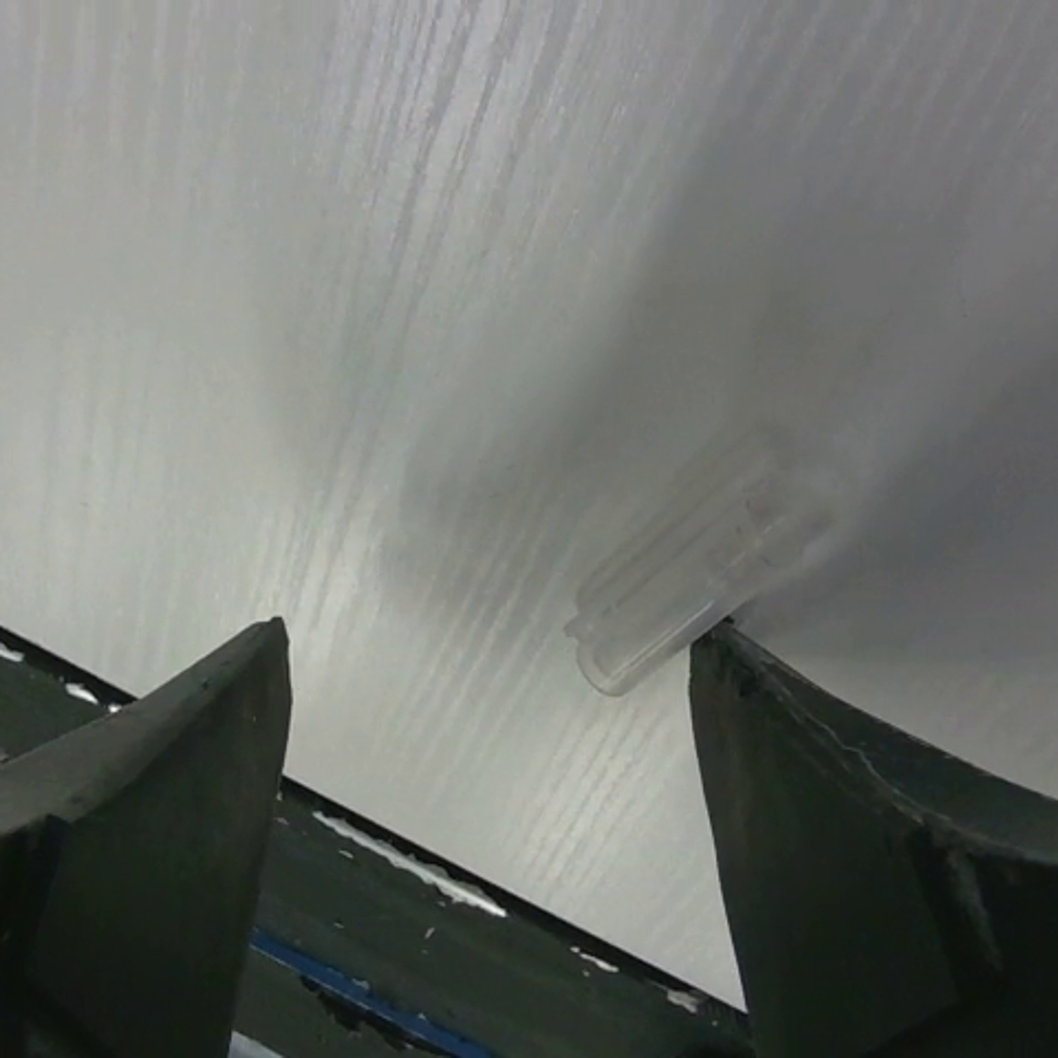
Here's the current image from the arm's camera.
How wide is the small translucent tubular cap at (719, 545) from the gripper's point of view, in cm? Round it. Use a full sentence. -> The small translucent tubular cap at (719, 545) is approximately 2 centimetres in width.
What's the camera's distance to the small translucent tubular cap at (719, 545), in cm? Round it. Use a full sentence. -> The estimated depth of the small translucent tubular cap at (719, 545) from the camera is 14 centimetres.
